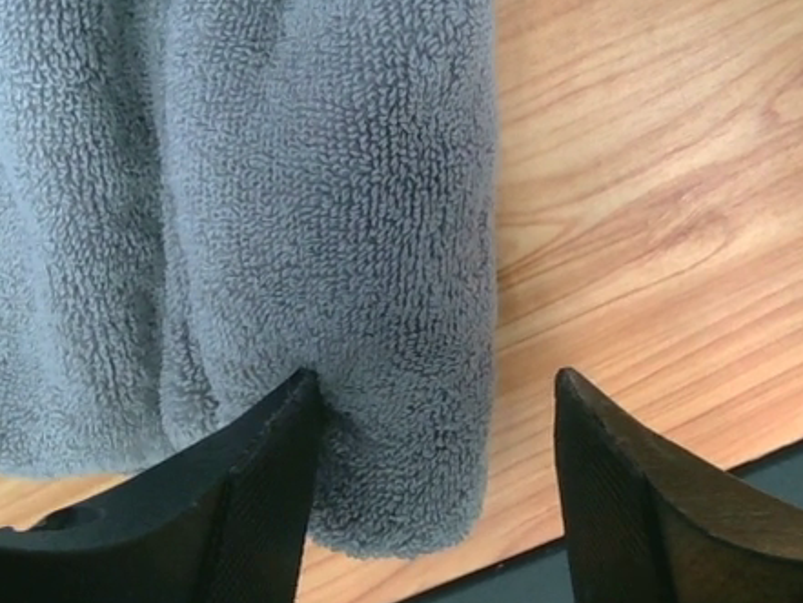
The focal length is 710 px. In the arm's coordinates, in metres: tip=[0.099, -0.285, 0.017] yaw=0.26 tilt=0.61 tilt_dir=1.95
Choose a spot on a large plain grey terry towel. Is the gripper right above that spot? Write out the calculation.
Large plain grey terry towel: at (157, 181)
Going straight down, the gripper lands at: (437, 391)
Offset right in the image ≈ -0.062 m
Offset up in the image ≈ 0.041 m
Image right, in the arm's axes = (cos(yaw), sin(yaw)) = (cos(0.26), sin(0.26)) = (0.966, 0.257)
Image up, in the arm's axes = (-sin(yaw), cos(yaw)) = (-0.257, 0.966)
Move = offset right * image right + offset up * image up = -0.062 * (0.966, 0.257) + 0.041 * (-0.257, 0.966) = (-0.070, 0.024) m
Goal = tip + move = (0.099, -0.285) + (-0.070, 0.024) = (0.029, -0.261) m
Length of the move = sqrt((-0.070)^2 + 0.024^2) = 0.074 m
Lined up (within 0.02 m)? 0.074 >= 0.02, so no
